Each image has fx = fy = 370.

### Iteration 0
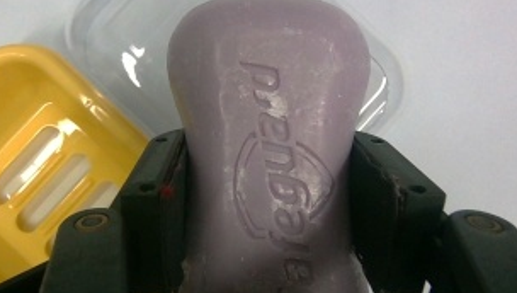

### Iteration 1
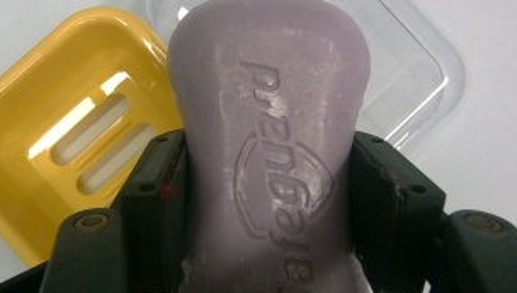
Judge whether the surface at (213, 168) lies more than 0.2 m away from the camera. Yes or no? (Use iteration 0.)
No
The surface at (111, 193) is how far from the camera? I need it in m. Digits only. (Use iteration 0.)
0.156

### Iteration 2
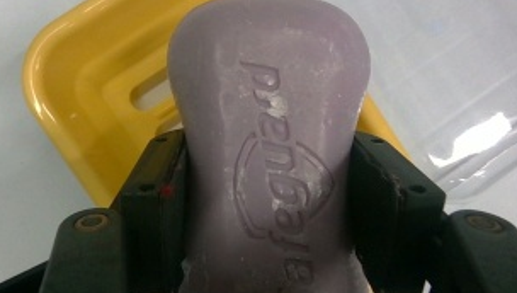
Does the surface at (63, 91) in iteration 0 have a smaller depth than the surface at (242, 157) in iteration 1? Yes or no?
No
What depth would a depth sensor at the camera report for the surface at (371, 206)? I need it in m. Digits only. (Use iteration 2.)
0.077

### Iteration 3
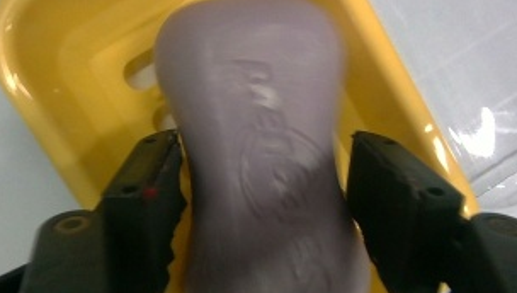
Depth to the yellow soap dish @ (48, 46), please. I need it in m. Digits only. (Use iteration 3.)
0.096
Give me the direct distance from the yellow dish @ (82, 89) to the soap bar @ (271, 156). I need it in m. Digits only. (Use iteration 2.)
0.087
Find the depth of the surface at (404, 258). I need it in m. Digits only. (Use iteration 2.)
0.072
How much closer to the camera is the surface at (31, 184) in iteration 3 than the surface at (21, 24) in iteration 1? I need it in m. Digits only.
0.045
